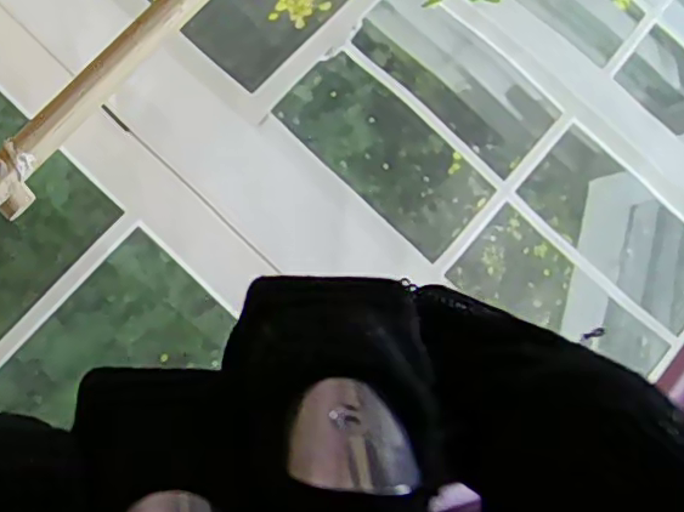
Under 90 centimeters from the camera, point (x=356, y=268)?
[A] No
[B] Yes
B
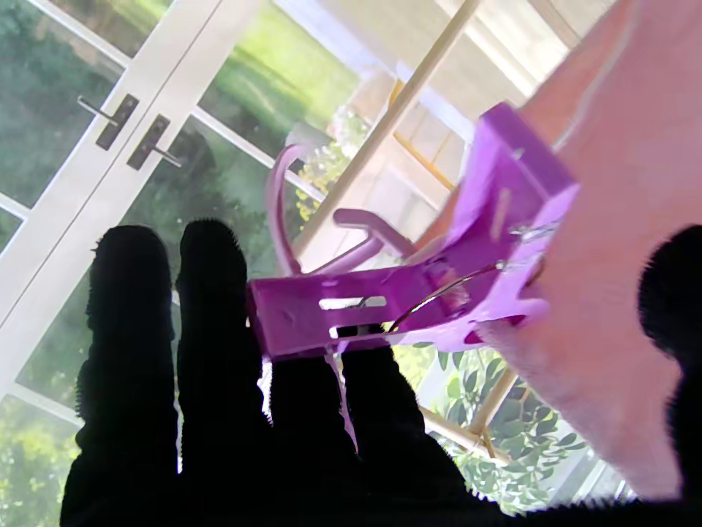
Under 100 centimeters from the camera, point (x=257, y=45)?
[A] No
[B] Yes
B
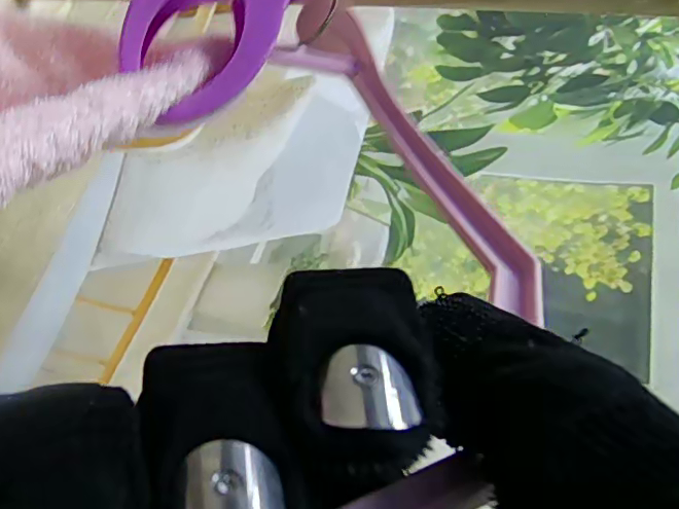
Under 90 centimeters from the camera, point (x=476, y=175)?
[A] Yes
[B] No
A
